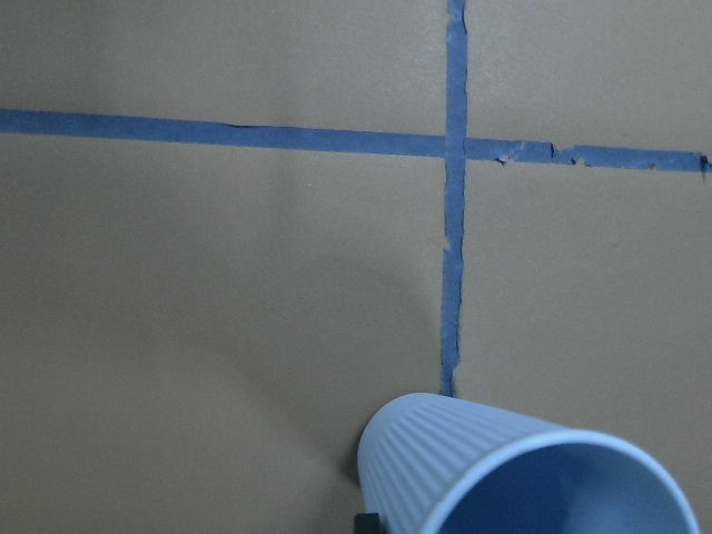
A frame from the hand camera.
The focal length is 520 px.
camera-to-pixel (x=502, y=121) distance: 24 cm.
camera-to-pixel (x=62, y=166) distance: 22 cm.
camera-to-pixel (x=561, y=45) distance: 24 cm.
